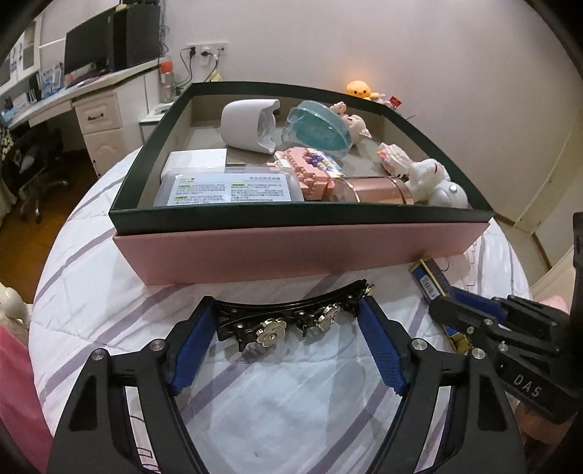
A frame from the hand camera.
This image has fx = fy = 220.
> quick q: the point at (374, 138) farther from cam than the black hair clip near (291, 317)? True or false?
true
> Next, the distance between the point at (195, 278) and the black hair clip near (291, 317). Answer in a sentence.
The estimated distance from the black hair clip near (291, 317) to the point at (195, 278) is 0.056m.
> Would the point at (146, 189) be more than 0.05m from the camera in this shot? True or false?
true
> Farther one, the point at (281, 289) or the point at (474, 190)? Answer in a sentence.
Between the point at (281, 289) and the point at (474, 190), the more distant from the lens is the point at (474, 190).
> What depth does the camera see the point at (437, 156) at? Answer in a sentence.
The point at (437, 156) sits 0.197m from the camera.
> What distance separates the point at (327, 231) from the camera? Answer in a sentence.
By my estimate, the point at (327, 231) is 0.103m from the camera.
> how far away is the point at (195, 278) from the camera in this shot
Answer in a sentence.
The point at (195, 278) has a depth from the camera of 0.114m.
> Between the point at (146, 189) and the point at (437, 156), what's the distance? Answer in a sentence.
Measured point to point, the point at (146, 189) and the point at (437, 156) are 0.273m apart.
